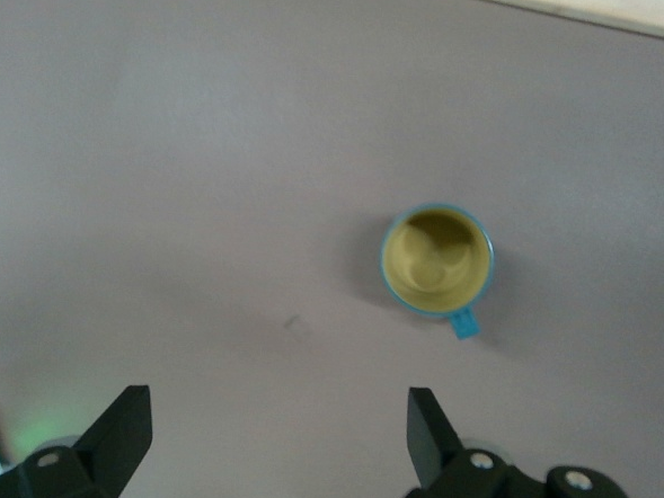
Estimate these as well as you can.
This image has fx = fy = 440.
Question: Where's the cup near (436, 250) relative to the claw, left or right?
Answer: Right, no doubt.

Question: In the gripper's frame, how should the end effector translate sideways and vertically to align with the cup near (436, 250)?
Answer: Move 13.0 cm to the right and 3.8 cm up.

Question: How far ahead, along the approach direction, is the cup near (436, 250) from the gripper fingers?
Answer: About 24.5 cm.

